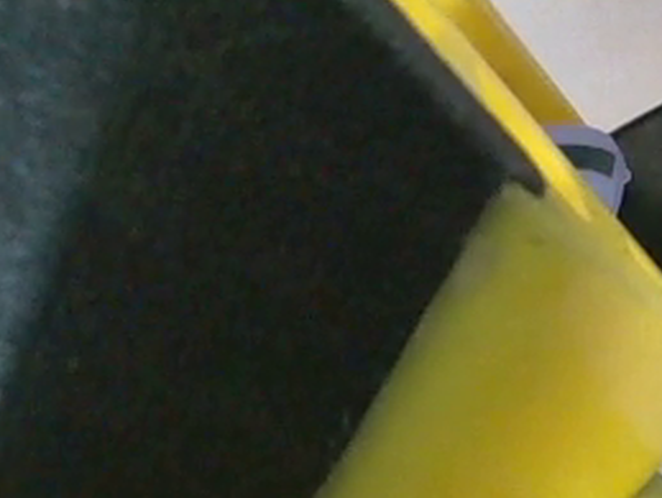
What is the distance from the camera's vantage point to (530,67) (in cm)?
10.1

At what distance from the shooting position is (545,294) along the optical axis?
0.05 m

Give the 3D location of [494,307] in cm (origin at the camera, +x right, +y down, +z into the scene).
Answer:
(0.8, 0.3, 4.8)

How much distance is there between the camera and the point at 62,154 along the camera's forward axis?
0.04m

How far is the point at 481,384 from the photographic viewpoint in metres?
0.05

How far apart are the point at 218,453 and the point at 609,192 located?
0.170ft

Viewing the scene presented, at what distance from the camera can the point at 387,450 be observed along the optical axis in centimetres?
5.1

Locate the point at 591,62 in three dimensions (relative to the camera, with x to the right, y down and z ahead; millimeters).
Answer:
(66, -47, 247)

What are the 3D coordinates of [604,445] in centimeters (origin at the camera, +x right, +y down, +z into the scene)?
(1.8, 1.3, 6.6)

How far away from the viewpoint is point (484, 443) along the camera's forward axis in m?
0.06

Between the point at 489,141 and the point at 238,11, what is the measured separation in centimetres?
1.2

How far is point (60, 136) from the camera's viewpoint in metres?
0.04

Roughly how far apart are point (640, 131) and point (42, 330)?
0.07 m

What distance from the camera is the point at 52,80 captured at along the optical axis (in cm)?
4.0

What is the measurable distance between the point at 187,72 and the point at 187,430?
1.7cm

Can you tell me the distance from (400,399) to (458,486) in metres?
0.01

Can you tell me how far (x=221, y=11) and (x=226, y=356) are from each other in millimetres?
16

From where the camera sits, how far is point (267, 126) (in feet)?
0.14
